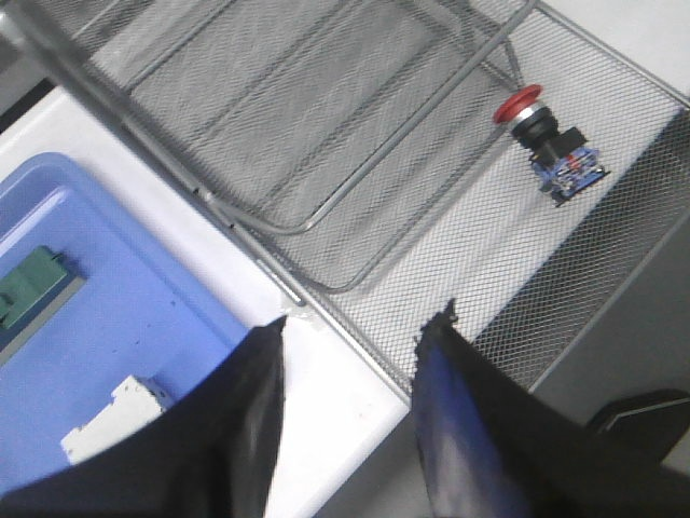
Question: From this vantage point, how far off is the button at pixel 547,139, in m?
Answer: 0.349

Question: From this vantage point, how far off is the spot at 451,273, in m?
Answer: 0.447

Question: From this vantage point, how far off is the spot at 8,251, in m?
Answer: 0.499

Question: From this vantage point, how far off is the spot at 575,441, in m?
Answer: 0.070

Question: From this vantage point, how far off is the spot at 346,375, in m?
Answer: 0.434

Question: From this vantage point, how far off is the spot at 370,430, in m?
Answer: 0.418

